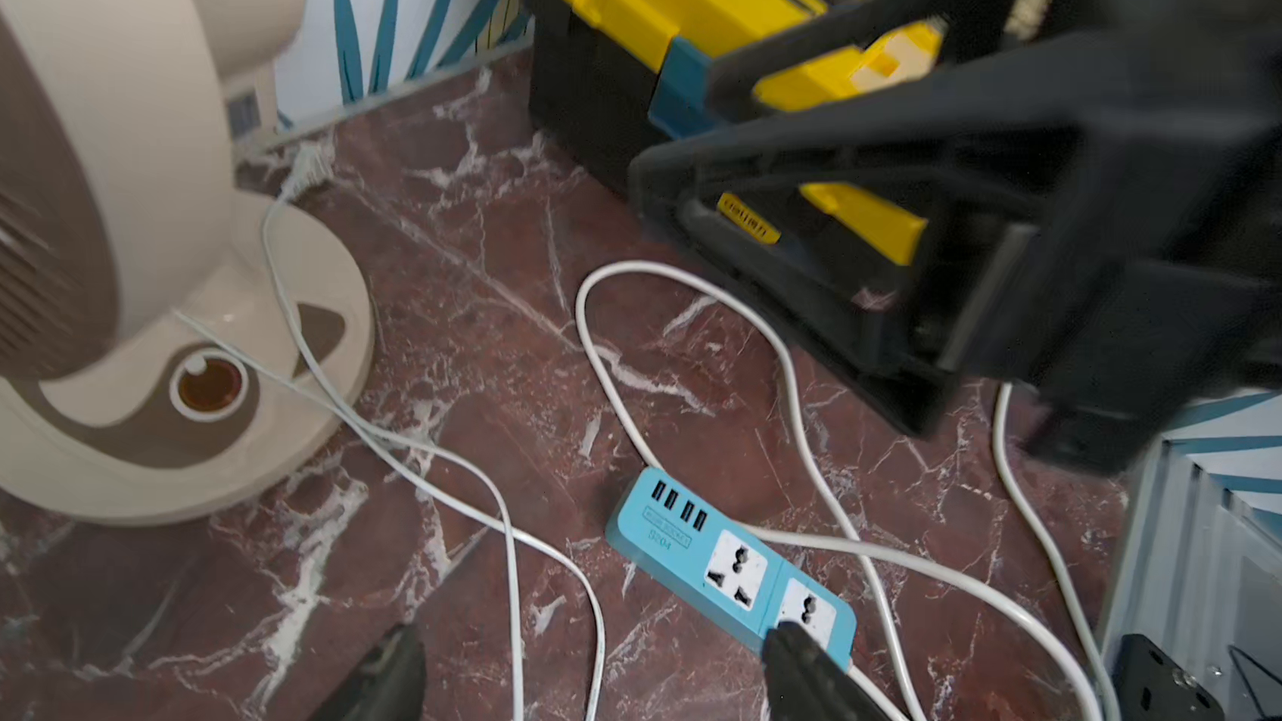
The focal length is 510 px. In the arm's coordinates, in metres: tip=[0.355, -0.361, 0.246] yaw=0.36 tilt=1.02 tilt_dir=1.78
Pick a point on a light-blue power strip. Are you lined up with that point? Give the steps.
Light-blue power strip: at (730, 571)
Going straight down, the gripper lands at: (499, 664)
Offset right in the image ≈ 0.135 m
Offset up in the image ≈ 0.046 m
Image right, in the arm's axes = (cos(yaw), sin(yaw)) = (cos(0.36), sin(0.36)) = (0.936, 0.352)
Image up, in the arm's axes = (-sin(yaw), cos(yaw)) = (-0.352, 0.936)
Move = offset right × image right + offset up × image up = 0.135 × (0.936, 0.352) + 0.046 × (-0.352, 0.936) = (0.110, 0.091) m
Goal = tip + move = (0.355, -0.361) + (0.110, 0.091) = (0.465, -0.270) m
Length of the move = √(0.110² + 0.091²) = 0.143 m
Lined up (within 0.02 m)? 0.143 ≥ 0.02, so no
